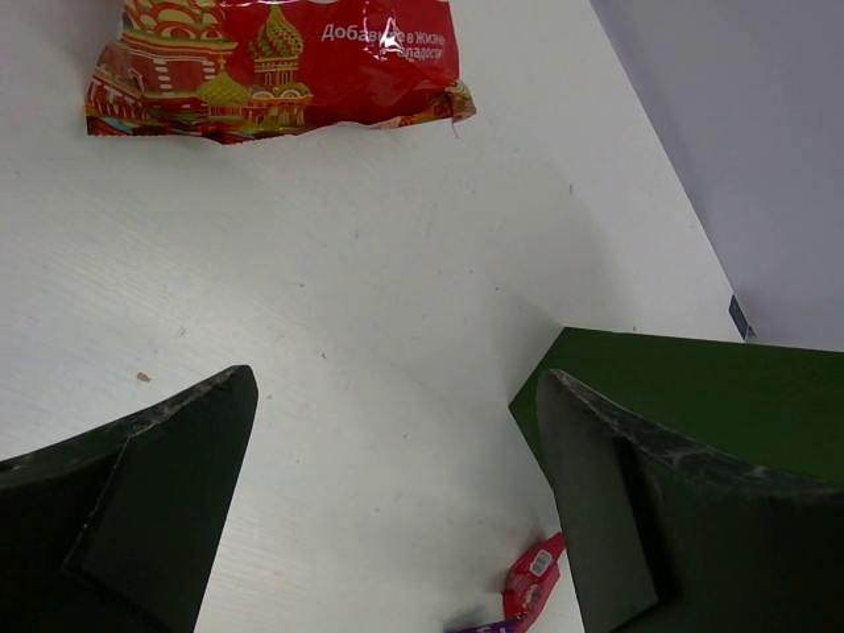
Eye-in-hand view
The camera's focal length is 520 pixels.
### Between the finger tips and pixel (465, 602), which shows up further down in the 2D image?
In the 2D image, pixel (465, 602) appears further down.

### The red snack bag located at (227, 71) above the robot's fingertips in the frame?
Yes.

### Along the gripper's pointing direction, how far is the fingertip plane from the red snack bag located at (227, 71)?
I'd say 14 centimetres.

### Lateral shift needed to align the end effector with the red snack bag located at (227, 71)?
It comes to 8 centimetres to the left.

